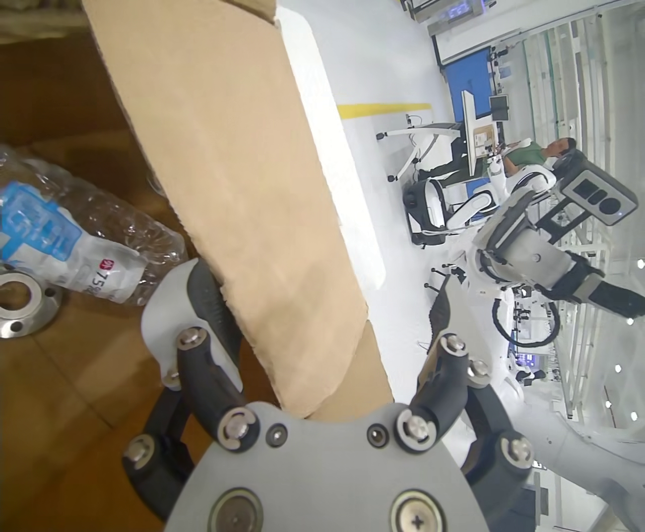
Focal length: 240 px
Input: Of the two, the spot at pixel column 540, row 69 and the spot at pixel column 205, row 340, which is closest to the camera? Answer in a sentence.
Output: Looking at the spot at pixel column 540, row 69 and the spot at pixel column 205, row 340, the camera sits closer to the spot at pixel column 205, row 340.
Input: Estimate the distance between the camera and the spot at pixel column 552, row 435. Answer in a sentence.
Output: The distance between the lens and the spot at pixel column 552, row 435 is 14.5 inches.
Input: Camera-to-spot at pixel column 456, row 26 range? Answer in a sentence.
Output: Along the camera's viewing axis, the spot at pixel column 456, row 26 is 151.8 inches out.
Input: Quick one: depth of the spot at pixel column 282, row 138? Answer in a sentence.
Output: The depth of the spot at pixel column 282, row 138 is 5.8 inches.
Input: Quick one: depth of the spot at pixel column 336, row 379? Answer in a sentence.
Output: The estimated depth of the spot at pixel column 336, row 379 from the camera is 7.1 inches.
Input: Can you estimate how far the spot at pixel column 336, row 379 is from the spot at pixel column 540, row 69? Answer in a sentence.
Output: In the real scene, the spot at pixel column 540, row 69 and the spot at pixel column 336, row 379 are separated by 266.5 inches, point to point.
